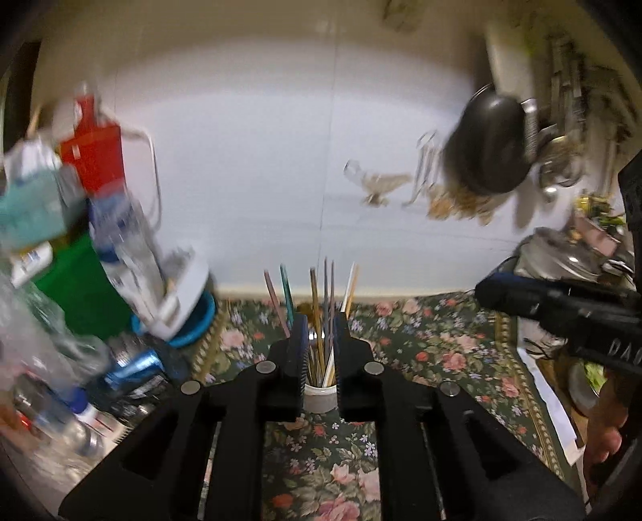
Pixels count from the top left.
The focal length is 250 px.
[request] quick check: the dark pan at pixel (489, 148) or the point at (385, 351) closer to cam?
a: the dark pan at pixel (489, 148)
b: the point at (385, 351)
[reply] a
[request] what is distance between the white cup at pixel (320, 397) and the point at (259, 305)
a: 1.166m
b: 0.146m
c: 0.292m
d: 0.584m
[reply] c
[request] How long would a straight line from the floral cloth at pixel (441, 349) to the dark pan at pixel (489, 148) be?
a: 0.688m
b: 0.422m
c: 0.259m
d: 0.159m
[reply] b
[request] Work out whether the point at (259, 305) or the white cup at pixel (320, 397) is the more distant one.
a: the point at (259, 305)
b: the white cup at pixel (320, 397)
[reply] a
